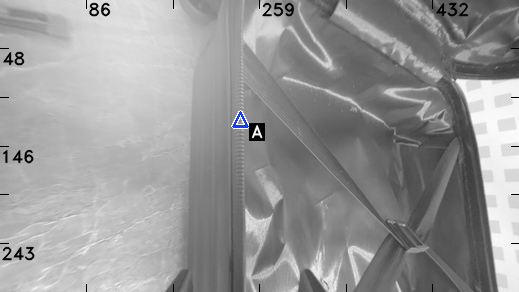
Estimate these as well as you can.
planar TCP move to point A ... left 0.1cm and up 5.5cm
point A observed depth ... 10.7cm
